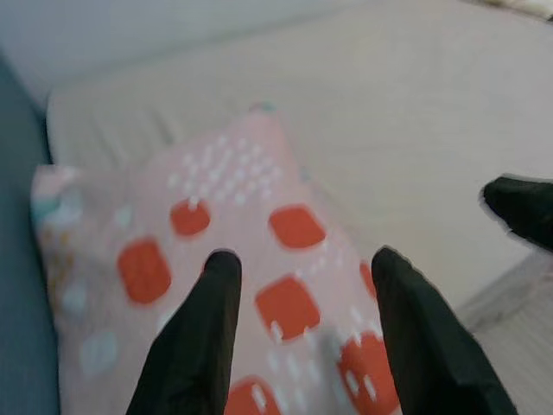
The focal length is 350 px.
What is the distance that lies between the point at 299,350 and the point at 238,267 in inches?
8.62

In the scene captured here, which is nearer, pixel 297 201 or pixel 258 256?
pixel 258 256

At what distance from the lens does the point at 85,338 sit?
314 millimetres

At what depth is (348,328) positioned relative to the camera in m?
0.316

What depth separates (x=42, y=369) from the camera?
309mm

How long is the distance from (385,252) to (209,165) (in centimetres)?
33.9

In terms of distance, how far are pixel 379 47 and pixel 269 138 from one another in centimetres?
58.6

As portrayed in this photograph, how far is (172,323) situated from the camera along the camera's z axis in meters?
0.073

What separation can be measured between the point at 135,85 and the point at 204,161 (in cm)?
52.1

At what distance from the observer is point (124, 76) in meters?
0.842

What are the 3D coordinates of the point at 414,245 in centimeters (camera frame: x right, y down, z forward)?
(19.7, 5.5, 50.8)

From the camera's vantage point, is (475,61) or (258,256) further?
(475,61)

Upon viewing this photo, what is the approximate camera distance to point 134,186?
398mm

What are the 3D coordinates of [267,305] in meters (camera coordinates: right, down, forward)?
(-0.010, 0.087, 0.312)

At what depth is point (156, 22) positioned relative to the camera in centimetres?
84.4

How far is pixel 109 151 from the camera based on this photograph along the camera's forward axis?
66.7 cm

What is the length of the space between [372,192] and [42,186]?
0.469 m

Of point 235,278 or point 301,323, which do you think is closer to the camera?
point 235,278

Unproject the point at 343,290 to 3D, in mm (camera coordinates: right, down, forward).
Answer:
(63, 81, 340)

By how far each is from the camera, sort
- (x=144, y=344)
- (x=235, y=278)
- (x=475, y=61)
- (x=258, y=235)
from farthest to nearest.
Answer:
(x=475, y=61)
(x=258, y=235)
(x=144, y=344)
(x=235, y=278)

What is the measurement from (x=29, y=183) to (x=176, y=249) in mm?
300

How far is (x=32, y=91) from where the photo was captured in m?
0.800

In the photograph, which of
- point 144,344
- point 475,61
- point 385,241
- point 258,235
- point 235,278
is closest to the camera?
point 235,278
